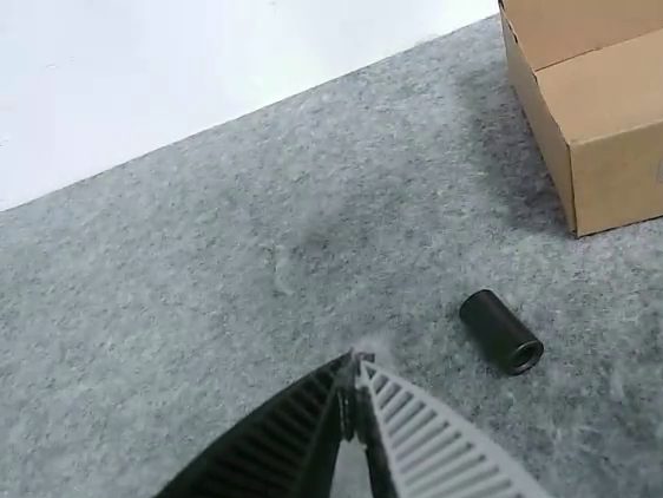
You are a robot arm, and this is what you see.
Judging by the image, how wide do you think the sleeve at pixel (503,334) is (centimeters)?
1.9 cm
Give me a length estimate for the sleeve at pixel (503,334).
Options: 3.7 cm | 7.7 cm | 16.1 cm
3.7 cm
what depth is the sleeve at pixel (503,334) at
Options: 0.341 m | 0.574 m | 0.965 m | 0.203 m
0.203 m
